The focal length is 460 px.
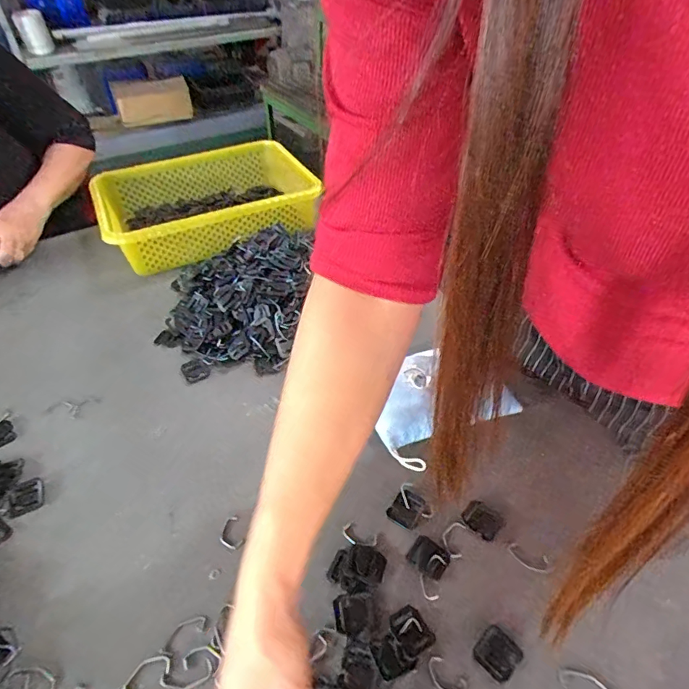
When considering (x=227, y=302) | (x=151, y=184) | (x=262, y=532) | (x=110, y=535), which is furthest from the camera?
(x=151, y=184)

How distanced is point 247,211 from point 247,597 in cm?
58.9

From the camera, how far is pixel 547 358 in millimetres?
509

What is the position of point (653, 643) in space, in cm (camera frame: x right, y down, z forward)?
(24.6, 23.8, 36.9)

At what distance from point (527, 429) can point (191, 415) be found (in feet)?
1.242

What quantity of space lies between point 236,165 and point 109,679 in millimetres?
841

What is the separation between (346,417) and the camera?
0.996ft

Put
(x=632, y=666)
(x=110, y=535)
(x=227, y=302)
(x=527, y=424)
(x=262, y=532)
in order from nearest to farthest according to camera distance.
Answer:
1. (x=262, y=532)
2. (x=632, y=666)
3. (x=110, y=535)
4. (x=527, y=424)
5. (x=227, y=302)

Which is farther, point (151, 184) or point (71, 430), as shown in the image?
point (151, 184)

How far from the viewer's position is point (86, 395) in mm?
561

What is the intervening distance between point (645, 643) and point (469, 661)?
14.2 cm

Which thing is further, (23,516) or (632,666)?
(23,516)

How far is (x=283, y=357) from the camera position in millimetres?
589

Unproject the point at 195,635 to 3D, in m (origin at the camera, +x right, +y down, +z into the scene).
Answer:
(-0.123, 0.238, 0.379)

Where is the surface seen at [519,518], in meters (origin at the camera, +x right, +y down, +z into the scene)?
(0.166, 0.165, 0.439)

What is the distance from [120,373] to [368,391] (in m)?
0.415

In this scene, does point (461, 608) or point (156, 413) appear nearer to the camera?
point (461, 608)

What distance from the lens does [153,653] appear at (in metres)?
0.372

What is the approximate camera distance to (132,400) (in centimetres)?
55.6

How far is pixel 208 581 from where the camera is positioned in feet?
1.341

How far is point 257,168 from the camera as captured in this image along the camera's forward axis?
3.071ft

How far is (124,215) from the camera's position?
85.3 centimetres

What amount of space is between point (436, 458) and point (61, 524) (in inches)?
14.90
